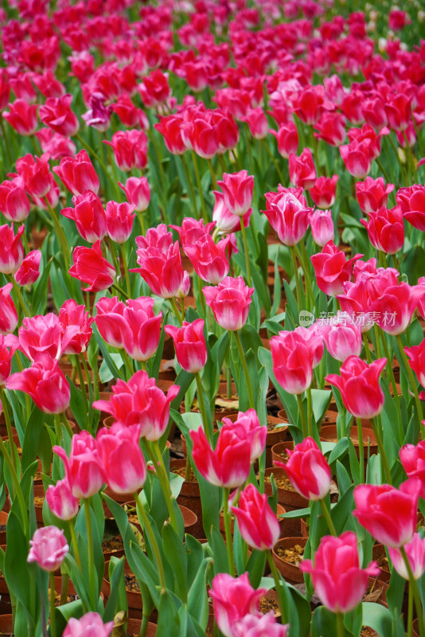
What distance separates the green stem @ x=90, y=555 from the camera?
148.3 cm
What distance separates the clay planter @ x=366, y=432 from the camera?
215.2 cm
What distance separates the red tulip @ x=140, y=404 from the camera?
142.5 cm
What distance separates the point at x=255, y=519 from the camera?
133.0 cm
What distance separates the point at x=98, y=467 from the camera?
139.1 cm
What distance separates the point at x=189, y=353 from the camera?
161.6 cm
